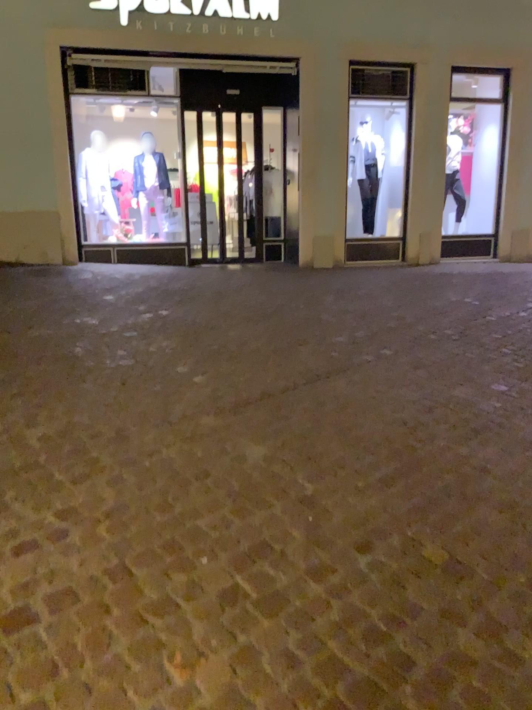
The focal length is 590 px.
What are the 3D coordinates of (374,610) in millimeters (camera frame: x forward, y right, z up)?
(1897, 351, -844)

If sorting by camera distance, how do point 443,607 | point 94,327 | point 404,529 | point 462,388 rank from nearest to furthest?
point 443,607 < point 404,529 < point 462,388 < point 94,327

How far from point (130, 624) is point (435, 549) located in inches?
44.2

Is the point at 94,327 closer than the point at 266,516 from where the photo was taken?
No

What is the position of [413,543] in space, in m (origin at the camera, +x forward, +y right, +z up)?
(2.22, 0.56, -0.74)

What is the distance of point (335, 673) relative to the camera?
1.65 m

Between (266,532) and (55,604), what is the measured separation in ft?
2.54

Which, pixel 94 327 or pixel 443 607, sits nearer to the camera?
pixel 443 607

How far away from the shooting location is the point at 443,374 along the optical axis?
12.8 feet

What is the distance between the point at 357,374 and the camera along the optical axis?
12.6 feet

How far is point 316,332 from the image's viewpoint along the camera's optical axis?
461 cm

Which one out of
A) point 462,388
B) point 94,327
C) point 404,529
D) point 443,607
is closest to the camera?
point 443,607

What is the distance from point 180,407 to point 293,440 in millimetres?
692

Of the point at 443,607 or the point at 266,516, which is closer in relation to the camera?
the point at 443,607

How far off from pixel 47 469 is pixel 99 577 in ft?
2.51

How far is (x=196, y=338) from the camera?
438cm

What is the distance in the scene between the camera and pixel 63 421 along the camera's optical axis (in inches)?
118

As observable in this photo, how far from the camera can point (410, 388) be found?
3654mm

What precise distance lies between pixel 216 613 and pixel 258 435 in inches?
47.9

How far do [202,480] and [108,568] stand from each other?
648mm

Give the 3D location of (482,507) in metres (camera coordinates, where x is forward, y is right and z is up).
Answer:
(2.49, 0.91, -0.67)

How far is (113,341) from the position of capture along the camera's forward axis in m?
4.22

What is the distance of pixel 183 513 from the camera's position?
7.61 ft
